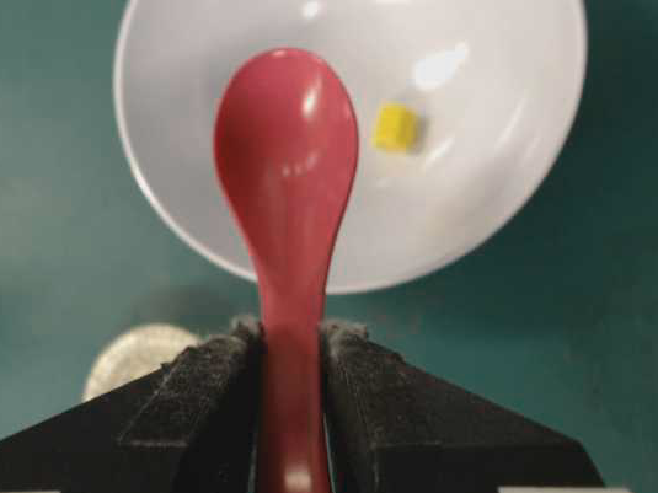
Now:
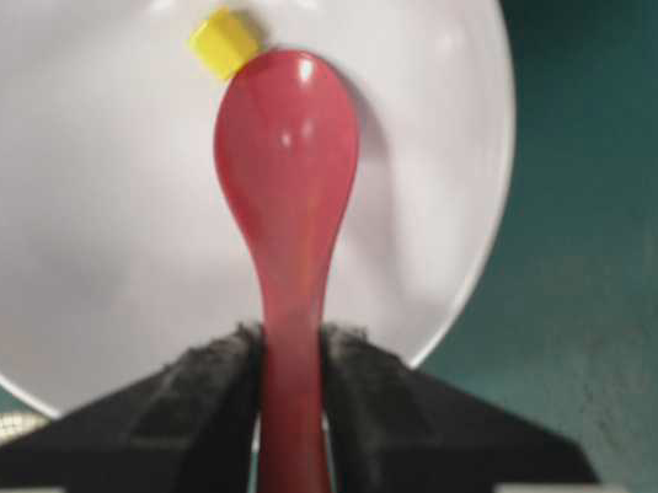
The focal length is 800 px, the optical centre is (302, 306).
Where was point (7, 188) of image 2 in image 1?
[192, 133]
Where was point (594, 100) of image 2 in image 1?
[629, 111]
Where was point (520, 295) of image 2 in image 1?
[577, 260]
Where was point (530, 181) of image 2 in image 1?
[583, 169]
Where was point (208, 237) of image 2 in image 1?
hidden
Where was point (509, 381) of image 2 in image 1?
[569, 335]
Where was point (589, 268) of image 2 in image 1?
[632, 237]
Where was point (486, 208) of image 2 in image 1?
[561, 102]
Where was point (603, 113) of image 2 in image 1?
[636, 120]
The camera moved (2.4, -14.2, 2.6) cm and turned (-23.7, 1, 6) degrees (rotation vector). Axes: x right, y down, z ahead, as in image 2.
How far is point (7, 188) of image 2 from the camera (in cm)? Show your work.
In image 1: (192, 133)
Lens distortion: small
With the camera's turn undone = (192, 133) rotated by (23.7, -1, -6) degrees = (113, -256)
Parallax in y = -256 - 188 = -444 px
Pixels from centre = -256 - 306 = -562 px
Depth = (focal length * move down - pixels from centre * move ahead) / parallax = (800 * (-14.2) - (-562) * 2.6) / (-444) = (-11360 - (-1461.2)) / (-444) = -9898.8 / (-444) = 22.3 cm
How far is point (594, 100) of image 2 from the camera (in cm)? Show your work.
In image 1: (629, 111)
Lens distortion: small
With the camera's turn undone = (629, 111) rotated by (23.7, -1, -6) degrees = (640, -346)
Parallax in y = -346 - 100 = -446 px
Pixels from centre = -346 - 306 = -652 px
Depth = (focal length * move down - pixels from centre * move ahead) / parallax = (800 * (-14.2) - (-652) * 2.6) / (-446) = (-11360 - (-1695.2)) / (-446) = -9664.8 / (-446) = 21.7 cm
